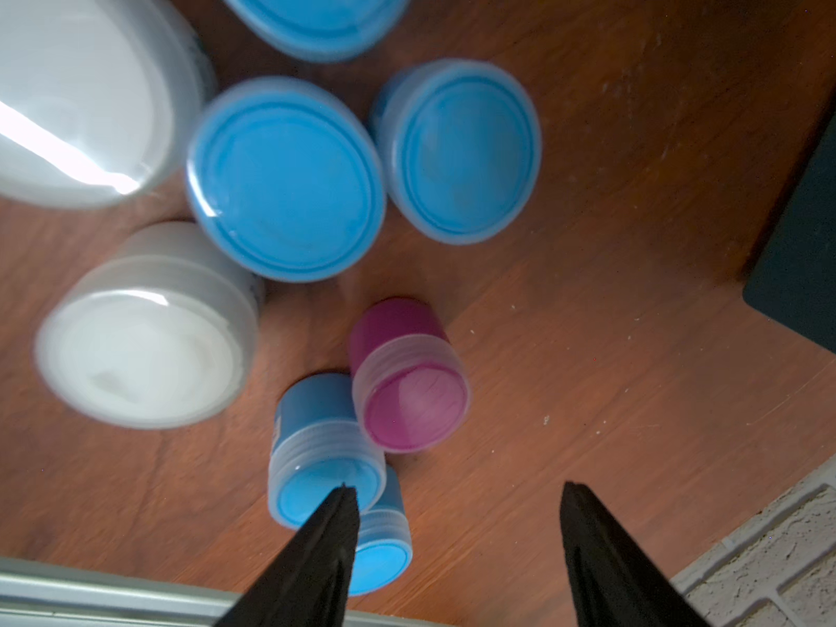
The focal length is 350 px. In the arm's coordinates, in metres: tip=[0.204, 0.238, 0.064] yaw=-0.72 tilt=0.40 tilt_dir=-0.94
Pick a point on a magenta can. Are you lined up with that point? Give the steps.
Magenta can: at (411, 390)
Going straight down, the gripper lands at: (442, 446)
Offset right in the image ≈ -0.008 m
Offset up in the image ≈ 0.022 m
Image right, in the arm's axes = (cos(yaw), sin(yaw)) = (cos(-0.72), sin(-0.72)) = (0.752, -0.659)
Image up, in the arm's axes = (-sin(yaw), cos(yaw)) = (0.659, 0.752)
Move = offset right * image right + offset up * image up = -0.008 * (0.752, -0.659) + 0.022 * (0.659, 0.752) = (0.008, 0.022) m
New position = tip + move = (0.204, 0.238) + (0.008, 0.022) = (0.212, 0.260) m
Length of the move = sqrt(0.008^2 + 0.022^2) = 0.023 m
Lined up (within 0.02 m)? 0.023 >= 0.02, so no
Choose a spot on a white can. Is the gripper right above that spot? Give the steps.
White can: at (139, 336)
Going straight down, the gripper lands at: (442, 446)
Offset right in the image ≈ -0.059 m
Offset up in the image ≈ 0.052 m
Image right, in the arm's axes = (cos(yaw), sin(yaw)) = (cos(-0.72), sin(-0.72)) = (0.752, -0.659)
Image up, in the arm's axes = (-sin(yaw), cos(yaw)) = (0.659, 0.752)
Move = offset right * image right + offset up * image up = -0.059 * (0.752, -0.659) + 0.052 * (0.659, 0.752) = (-0.010, 0.078) m
New position = tip + move = (0.204, 0.238) + (-0.010, 0.078) = (0.194, 0.316) m
Length of the move = sqrt((-0.010)^2 + 0.078^2) = 0.079 m
Lined up (within 0.02 m)? 0.079 >= 0.02, so no
